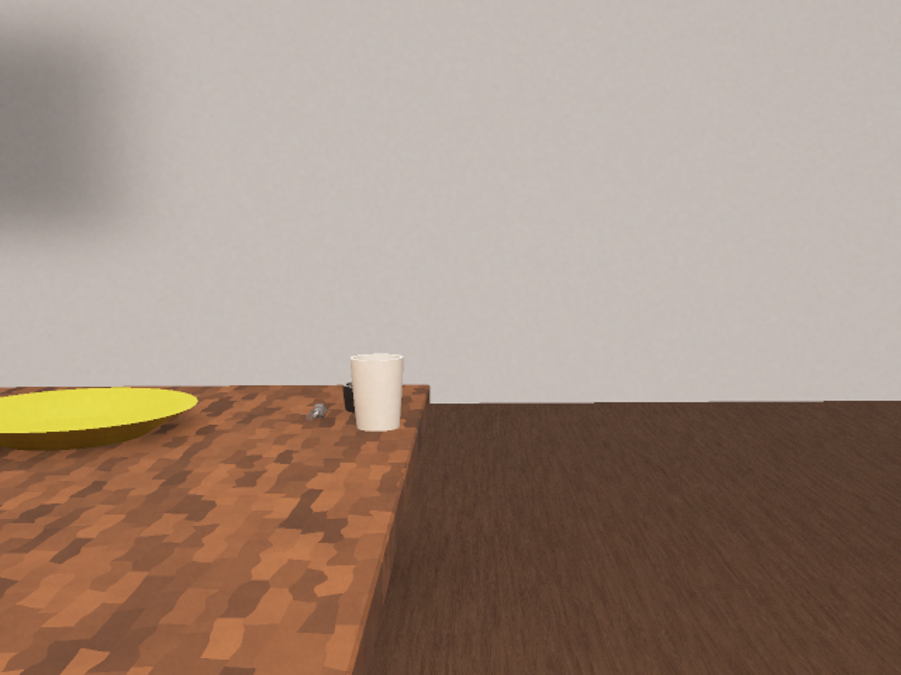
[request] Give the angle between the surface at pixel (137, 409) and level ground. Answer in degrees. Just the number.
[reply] 23
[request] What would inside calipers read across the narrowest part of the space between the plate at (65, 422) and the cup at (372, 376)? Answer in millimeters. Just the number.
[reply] 143
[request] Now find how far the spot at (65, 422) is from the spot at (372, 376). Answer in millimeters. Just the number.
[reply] 298
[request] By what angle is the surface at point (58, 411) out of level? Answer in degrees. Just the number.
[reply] 22
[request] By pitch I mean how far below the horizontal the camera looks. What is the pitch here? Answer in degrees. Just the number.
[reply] 6
